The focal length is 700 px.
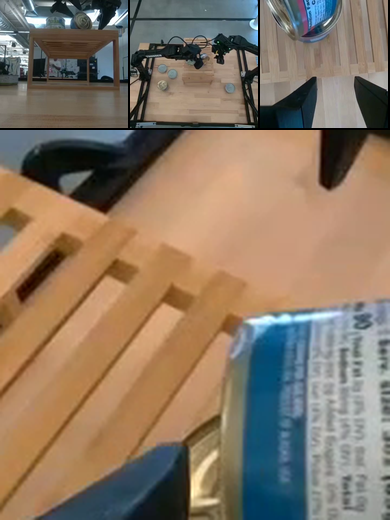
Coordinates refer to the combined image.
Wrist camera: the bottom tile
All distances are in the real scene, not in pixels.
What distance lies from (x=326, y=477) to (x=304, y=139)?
477 mm

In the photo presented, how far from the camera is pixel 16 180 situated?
310 millimetres

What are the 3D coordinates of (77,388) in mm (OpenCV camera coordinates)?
(-42, 24, 262)

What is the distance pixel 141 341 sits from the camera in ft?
0.941

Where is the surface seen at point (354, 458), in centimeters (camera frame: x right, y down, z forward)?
(2.7, 2.3, 11.5)

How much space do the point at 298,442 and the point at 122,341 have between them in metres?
0.159

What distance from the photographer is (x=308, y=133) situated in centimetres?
56.1

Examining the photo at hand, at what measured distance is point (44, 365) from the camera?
27.7 centimetres

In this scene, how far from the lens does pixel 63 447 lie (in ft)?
0.829

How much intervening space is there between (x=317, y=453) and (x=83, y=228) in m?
0.202

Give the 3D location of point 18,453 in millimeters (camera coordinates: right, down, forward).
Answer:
(-60, 45, 249)

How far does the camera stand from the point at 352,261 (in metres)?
0.491

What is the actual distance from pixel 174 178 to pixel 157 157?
26 millimetres

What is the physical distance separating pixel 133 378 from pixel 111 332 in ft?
0.063

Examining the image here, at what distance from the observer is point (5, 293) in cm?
28.1

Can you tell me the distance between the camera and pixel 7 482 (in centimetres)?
24.4

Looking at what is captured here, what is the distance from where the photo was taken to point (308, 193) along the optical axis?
1.723 ft

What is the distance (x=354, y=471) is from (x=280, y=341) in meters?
0.032
